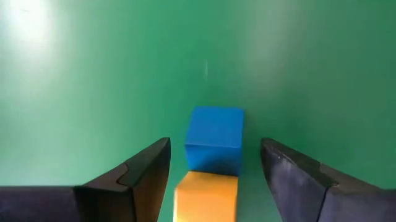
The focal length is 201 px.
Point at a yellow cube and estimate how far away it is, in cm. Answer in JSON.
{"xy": [206, 197], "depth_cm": 9.4}
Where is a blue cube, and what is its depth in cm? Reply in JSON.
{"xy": [215, 138], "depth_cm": 10.5}
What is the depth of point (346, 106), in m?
0.11
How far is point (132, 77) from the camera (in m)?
0.14
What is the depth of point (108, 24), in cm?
13.9
